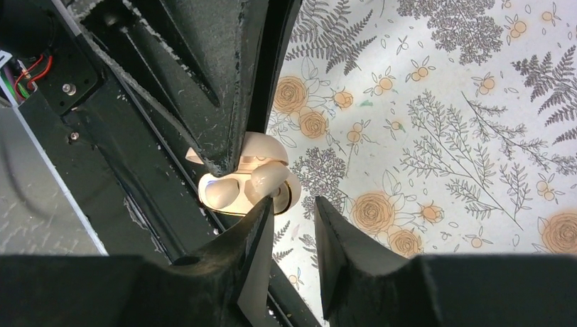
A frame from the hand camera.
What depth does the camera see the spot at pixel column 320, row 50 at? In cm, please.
Roughly 31.7 centimetres from the viewpoint.

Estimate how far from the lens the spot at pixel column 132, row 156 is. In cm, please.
Roughly 34.9 centimetres.

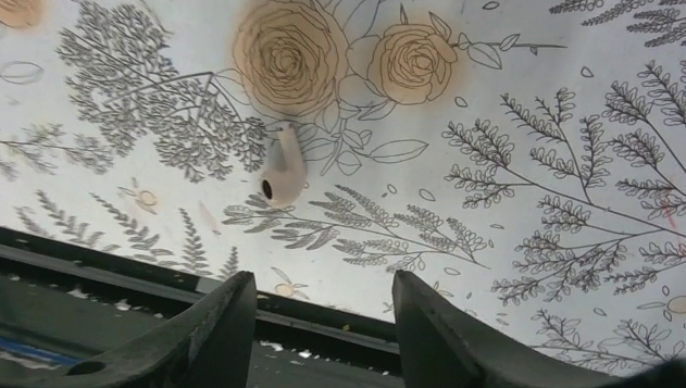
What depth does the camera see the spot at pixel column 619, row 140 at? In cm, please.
Roughly 15.6 centimetres from the viewpoint.

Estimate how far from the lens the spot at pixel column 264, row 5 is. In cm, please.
Roughly 15.5 centimetres.

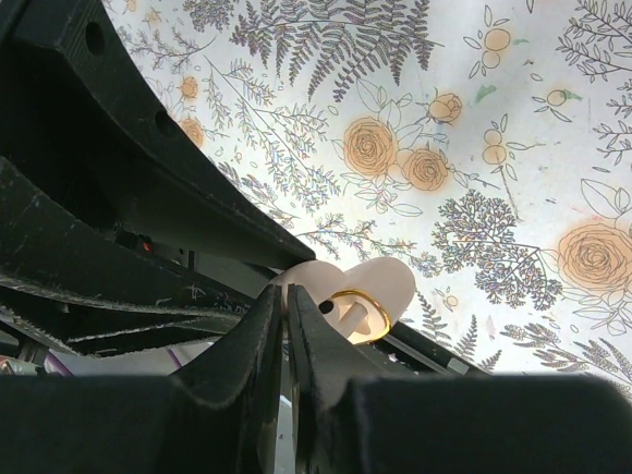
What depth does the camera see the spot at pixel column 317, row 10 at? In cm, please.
Roughly 30.3 centimetres from the viewpoint.

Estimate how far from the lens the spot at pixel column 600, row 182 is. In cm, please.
Roughly 24.9 centimetres.

